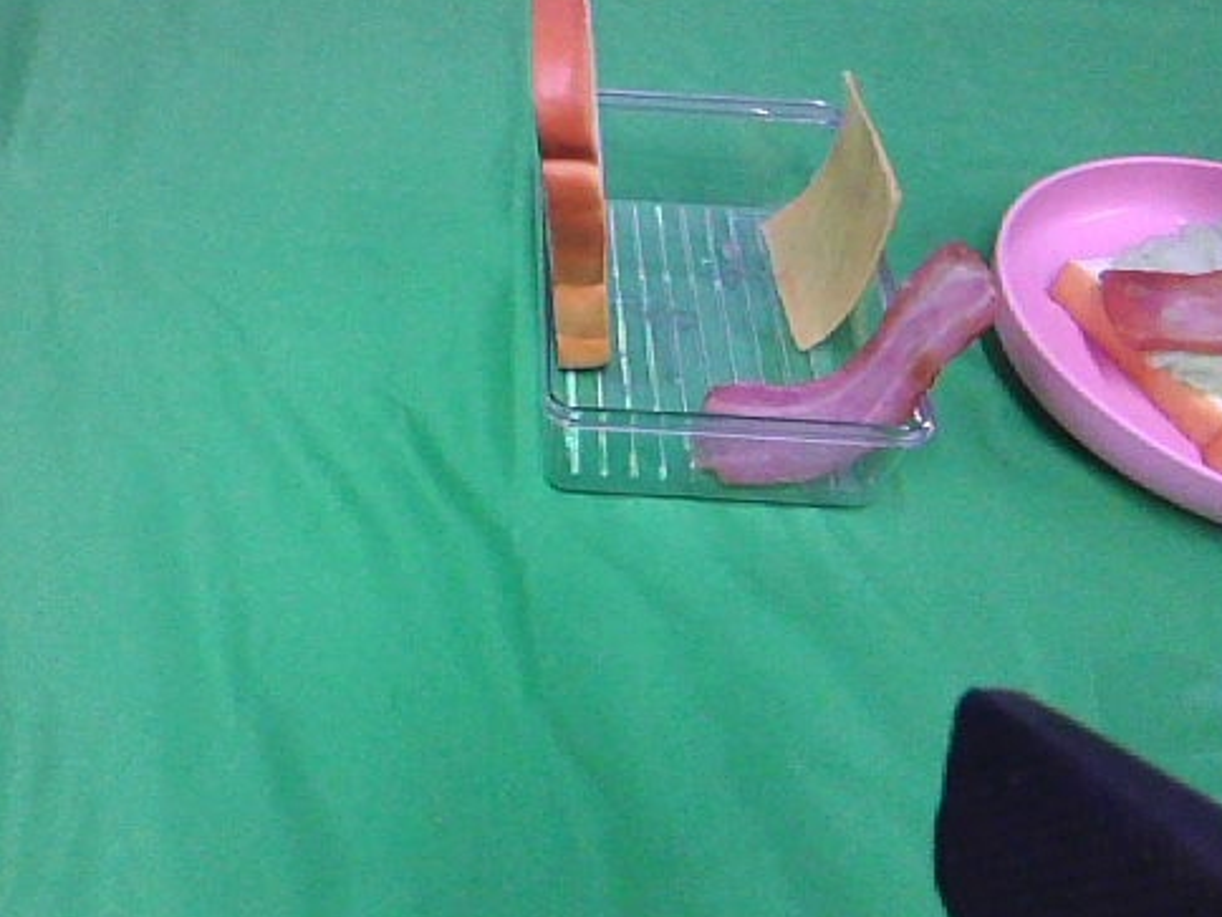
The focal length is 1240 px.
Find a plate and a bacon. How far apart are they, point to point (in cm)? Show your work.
Plate: pixel (1102, 208), depth ≈ 56.3 cm
Bacon: pixel (950, 299), depth ≈ 42.8 cm
Offset across the image ≈ 13.5 cm
Depth offset = 56.3 - 42.8 = 13.5 cm
Straight-line distance = sqrt(offset across the image^2 + depth offset^2) = sqrt(13.5^2 + 13.5^2) = 19.1 cm
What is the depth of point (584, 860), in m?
0.373
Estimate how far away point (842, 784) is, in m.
0.393
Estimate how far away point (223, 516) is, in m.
0.448
